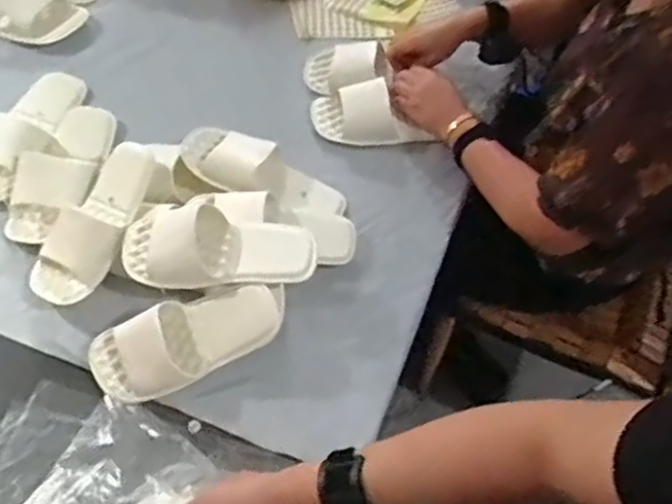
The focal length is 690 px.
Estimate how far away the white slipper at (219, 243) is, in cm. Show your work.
Opposite edges: (122, 246), (315, 246)
True span across the view ≈ 23.3 cm
Span in pixels = 315 - 122 = 193 px
Distance = focal length * true span / span in pixels = 690 * 23.3 / 193 = 83.3 cm
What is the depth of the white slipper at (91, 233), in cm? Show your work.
Opposite edges: (136, 142), (55, 305)
True span across the view ≈ 22.8 cm
Span in pixels = sqrt((136 - 55)^2 + (305 - 142)^2) = 182 px
Distance = focal length * true span / span in pixels = 690 * 22.8 / 182 = 86.4 cm
